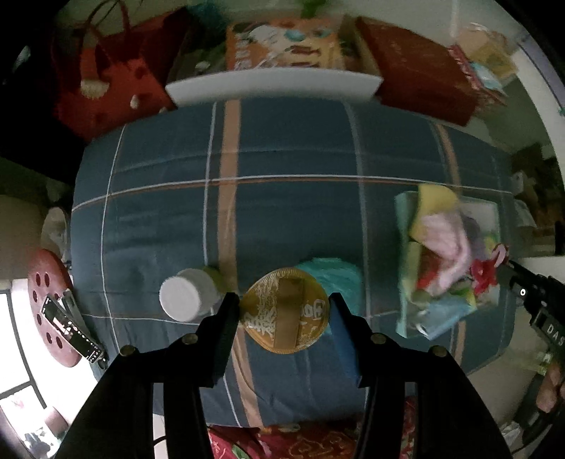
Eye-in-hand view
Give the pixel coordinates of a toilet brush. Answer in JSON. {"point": null}
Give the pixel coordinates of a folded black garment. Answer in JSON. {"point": null}
Give a pixel on a teal towel, and its distance along the optical axis in inches. Answer in JSON. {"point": [331, 275], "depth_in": 8.8}
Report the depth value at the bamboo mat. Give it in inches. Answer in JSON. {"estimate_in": null}
Compare the depth of the flat gold disc and the spot at pixel [380, 90]; which is closer to the camera? Answer in JSON. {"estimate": "flat gold disc"}
